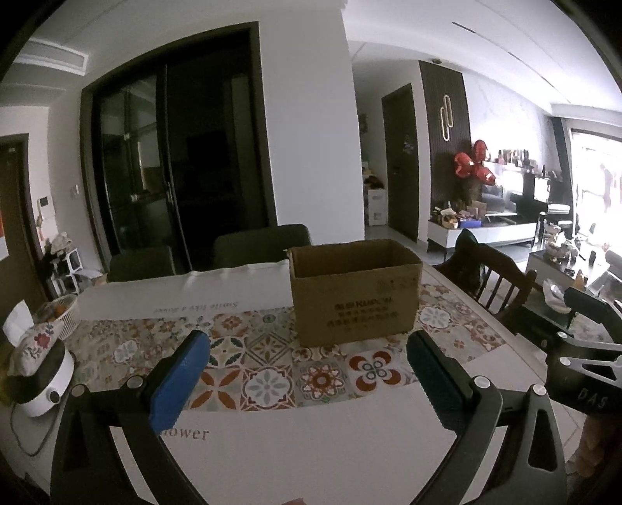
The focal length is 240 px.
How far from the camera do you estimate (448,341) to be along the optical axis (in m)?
0.392

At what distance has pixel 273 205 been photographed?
1.504m

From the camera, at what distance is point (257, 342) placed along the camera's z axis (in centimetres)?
46.0

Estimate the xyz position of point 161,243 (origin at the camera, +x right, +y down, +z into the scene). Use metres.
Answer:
(-1.139, -0.159, 1.609)

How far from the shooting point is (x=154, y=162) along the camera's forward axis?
53.59 inches

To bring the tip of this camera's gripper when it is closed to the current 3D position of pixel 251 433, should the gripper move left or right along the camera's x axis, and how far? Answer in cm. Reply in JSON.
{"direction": "left", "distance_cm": 8.0}

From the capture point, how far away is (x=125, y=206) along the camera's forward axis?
1445 mm

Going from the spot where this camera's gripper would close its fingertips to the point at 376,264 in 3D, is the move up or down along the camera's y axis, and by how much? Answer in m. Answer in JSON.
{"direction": "up", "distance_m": 0.033}

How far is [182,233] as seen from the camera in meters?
1.597

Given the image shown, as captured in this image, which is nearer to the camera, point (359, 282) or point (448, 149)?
point (359, 282)

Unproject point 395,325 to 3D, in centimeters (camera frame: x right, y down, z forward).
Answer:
(16.8, 11.8, 42.7)

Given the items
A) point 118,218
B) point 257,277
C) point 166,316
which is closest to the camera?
point 166,316

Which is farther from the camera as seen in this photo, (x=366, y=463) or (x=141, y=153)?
(x=141, y=153)

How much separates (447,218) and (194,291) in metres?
2.373

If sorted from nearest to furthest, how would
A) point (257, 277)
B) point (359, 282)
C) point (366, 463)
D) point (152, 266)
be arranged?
point (366, 463), point (359, 282), point (257, 277), point (152, 266)

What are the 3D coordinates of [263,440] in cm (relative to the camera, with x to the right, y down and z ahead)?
(-6.1, 24.3, 26.0)

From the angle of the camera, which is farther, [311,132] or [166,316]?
[311,132]

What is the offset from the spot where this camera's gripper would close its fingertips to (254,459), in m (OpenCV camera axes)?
(-0.070, 0.222, 0.099)

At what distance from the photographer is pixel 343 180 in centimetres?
149.9

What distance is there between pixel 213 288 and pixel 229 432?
1.607 ft

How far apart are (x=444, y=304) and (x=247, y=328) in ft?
1.515

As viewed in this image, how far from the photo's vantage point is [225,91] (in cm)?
129.3

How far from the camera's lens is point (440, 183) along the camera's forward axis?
2.324 m

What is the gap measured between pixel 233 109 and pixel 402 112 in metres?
2.306

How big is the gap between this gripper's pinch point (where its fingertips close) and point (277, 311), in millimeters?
441

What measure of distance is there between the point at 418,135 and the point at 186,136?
7.992 feet

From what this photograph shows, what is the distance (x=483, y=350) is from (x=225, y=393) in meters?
0.475
